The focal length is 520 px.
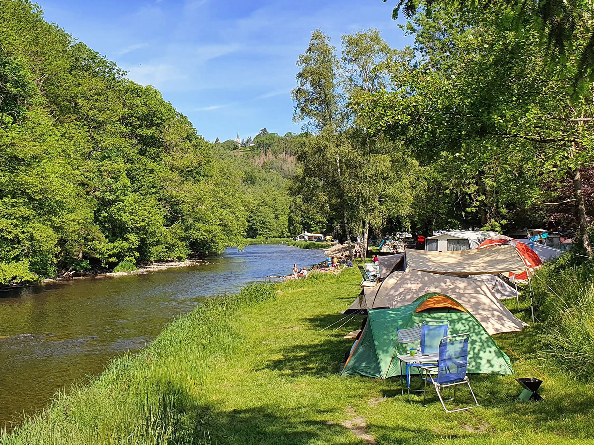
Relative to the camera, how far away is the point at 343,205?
115 ft

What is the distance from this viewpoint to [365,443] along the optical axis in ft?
24.1

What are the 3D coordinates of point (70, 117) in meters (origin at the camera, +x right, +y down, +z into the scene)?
(-17.13, -7.96, 36.36)

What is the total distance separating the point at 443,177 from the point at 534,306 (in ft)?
31.0

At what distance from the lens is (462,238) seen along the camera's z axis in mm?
24129

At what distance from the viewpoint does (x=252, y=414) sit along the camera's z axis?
28.3ft

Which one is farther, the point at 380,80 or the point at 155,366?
the point at 380,80

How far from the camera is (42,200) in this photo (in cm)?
2547

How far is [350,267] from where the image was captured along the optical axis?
103ft

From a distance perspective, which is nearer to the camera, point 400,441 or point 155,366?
point 400,441

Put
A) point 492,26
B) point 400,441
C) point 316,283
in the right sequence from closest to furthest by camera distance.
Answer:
point 400,441, point 492,26, point 316,283

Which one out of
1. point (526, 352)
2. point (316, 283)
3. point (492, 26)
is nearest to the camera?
point (492, 26)

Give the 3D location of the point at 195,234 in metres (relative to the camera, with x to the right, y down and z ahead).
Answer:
(-8.88, 1.03, 44.25)

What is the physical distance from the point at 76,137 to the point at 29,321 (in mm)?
19655

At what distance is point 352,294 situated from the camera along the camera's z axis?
68.3 ft

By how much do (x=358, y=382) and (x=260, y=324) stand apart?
6869mm

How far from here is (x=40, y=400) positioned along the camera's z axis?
10323mm

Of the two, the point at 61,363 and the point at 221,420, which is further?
the point at 61,363

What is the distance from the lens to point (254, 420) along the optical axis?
329 inches

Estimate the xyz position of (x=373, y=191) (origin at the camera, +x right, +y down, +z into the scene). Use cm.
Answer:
(452, -201, 3331)

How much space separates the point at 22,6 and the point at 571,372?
43.5 metres

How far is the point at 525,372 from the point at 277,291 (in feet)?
48.9

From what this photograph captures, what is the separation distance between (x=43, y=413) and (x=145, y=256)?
31918 millimetres
